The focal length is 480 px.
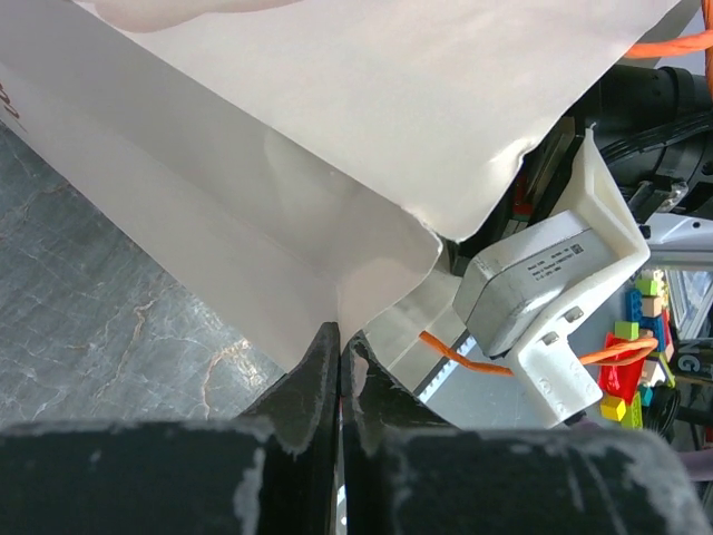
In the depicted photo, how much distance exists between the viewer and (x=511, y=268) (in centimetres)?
14.7

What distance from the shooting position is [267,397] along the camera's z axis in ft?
0.288

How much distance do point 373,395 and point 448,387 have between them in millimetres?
449

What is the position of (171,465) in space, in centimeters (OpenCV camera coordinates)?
(-1.2, 1.3, 3.1)

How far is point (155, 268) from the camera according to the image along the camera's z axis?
320mm

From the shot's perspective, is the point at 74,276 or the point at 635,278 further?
the point at 635,278

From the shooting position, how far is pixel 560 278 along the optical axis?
0.475 ft

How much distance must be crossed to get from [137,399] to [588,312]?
283 mm

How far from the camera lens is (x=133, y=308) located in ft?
1.024

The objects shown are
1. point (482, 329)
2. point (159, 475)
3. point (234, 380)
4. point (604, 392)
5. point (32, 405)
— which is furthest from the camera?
point (604, 392)

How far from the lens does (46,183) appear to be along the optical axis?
278 millimetres

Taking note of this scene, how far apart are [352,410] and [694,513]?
0.182 ft

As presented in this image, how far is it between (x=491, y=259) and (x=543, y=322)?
0.080 feet

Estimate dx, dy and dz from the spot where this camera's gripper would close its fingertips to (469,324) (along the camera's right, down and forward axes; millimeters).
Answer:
(44, 1, 18)

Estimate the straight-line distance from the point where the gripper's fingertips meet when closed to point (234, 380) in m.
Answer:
0.238

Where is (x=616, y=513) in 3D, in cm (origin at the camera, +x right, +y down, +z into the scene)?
(1.6, 1.5, 3.0)

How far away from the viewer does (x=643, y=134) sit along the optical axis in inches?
7.22

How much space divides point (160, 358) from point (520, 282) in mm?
263

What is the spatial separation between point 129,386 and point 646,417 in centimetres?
84.2

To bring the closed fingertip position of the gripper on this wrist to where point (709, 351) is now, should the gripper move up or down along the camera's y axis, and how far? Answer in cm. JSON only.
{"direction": "down", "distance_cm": 12.6}

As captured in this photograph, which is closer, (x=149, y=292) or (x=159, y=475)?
(x=159, y=475)

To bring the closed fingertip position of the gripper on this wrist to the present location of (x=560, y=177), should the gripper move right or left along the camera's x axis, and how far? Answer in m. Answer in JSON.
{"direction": "right", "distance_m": 0.079}

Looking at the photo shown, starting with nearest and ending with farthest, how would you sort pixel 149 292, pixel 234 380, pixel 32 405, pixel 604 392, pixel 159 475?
pixel 159 475 < pixel 32 405 < pixel 149 292 < pixel 234 380 < pixel 604 392

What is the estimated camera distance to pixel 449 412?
0.517 meters

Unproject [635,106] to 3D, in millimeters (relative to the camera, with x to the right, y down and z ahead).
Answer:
(107, -62, 185)

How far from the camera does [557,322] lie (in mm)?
150

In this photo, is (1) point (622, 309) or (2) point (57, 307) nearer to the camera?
(2) point (57, 307)
